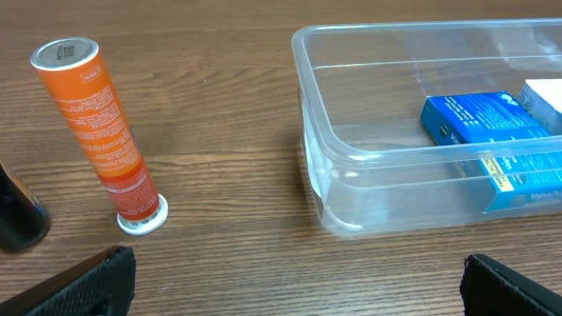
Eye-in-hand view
Suppose a gust pushed the dark brown bottle @ (2, 211) rightward in the camera's view. Would that bring it nearer to the white cap @ (138, 228) side to side?
[a] yes [b] no
-> [a]
To slide the white cap @ (138, 228) toward the dark brown bottle @ (2, 211), which way should I push it, right or left, from the camera's view?
[a] left [b] right
-> [a]
